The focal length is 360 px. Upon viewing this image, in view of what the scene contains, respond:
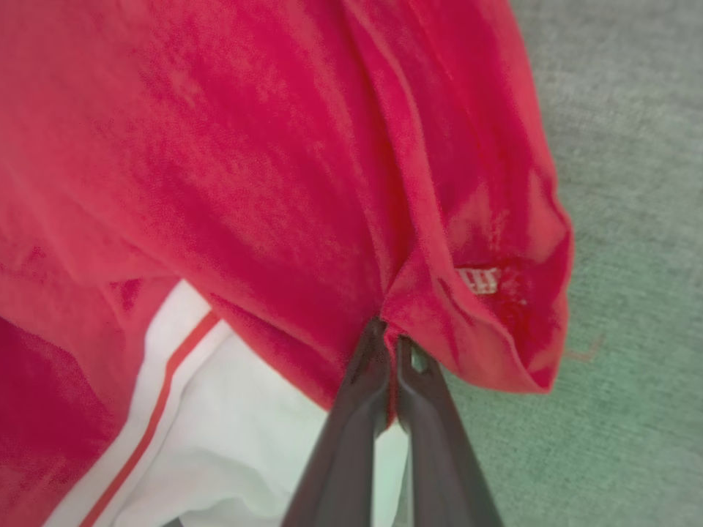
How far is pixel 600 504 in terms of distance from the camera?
0.314 ft

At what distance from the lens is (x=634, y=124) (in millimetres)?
69

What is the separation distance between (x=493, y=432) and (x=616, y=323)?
0.045 m

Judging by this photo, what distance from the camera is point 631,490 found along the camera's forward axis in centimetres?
9.2

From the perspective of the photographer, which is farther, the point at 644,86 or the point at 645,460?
the point at 645,460

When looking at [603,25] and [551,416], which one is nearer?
[603,25]

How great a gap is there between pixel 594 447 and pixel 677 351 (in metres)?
0.034

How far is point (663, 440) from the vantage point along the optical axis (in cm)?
8.5

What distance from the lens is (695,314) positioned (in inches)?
2.93

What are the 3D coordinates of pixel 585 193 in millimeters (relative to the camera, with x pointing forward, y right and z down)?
(75, 51, -15)

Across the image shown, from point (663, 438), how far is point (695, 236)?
0.053m

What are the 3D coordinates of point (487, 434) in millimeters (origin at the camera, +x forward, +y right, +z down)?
(101, 39, 49)

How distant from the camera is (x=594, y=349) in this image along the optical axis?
0.276 feet

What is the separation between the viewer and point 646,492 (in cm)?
9.0

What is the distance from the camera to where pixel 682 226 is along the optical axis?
0.071m

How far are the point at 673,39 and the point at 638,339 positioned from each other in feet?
0.212

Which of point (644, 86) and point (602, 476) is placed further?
point (602, 476)

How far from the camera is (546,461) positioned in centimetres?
9.7

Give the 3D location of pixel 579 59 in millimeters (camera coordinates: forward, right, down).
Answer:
(70, 47, -42)

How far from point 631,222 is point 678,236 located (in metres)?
0.010
